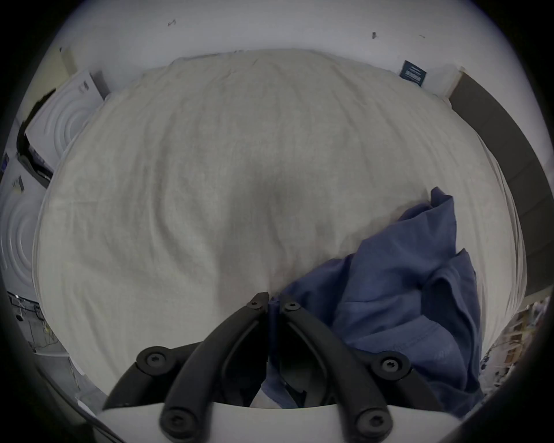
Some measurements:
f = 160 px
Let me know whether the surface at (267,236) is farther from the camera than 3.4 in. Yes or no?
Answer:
Yes.
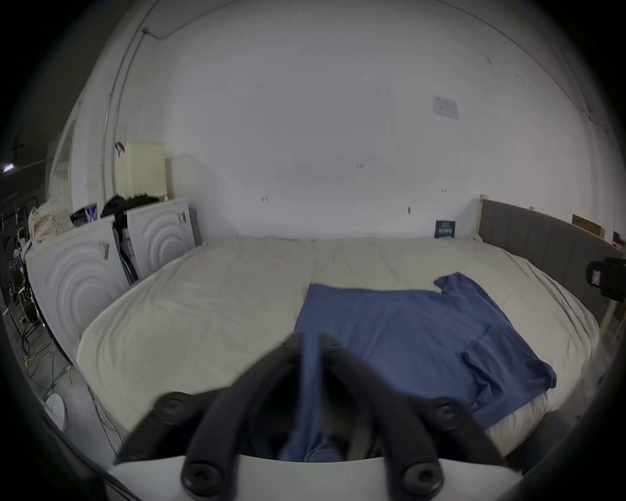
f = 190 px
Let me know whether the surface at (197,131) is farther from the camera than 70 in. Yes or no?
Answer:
No.
